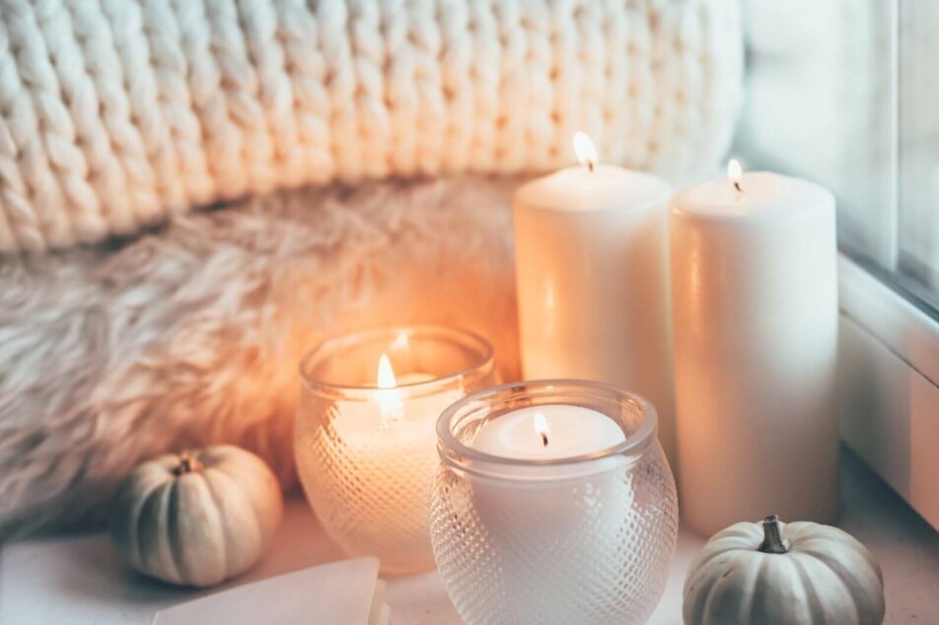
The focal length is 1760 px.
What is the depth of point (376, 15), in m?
0.787
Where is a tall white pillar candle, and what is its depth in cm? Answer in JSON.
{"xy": [756, 349], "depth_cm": 73.4}
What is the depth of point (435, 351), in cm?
81.2
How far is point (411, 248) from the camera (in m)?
0.815
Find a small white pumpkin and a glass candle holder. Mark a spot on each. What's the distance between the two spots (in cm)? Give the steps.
Small white pumpkin: pixel (195, 516), depth ≈ 74.0 cm
Glass candle holder: pixel (381, 433), depth ≈ 75.1 cm
Gap across the image ≈ 8.4 cm
Depth gap = 75.1 − 74.0 = 1.1 cm
Distance = √(gap across the image² + depth gap²) = √(8.4² + 1.1²) = 8.5 cm
